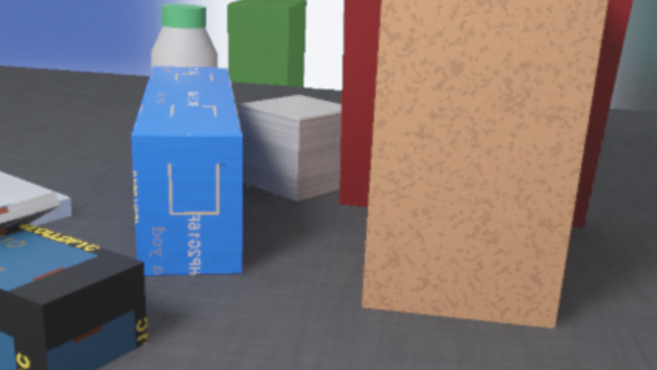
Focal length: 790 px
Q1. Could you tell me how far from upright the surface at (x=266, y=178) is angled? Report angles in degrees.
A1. 0

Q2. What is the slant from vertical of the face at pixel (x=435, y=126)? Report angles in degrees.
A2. 0

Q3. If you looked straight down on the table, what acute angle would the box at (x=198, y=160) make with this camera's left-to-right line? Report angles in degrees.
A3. 81

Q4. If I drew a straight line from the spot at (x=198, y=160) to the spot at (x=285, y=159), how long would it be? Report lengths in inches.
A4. 5.0

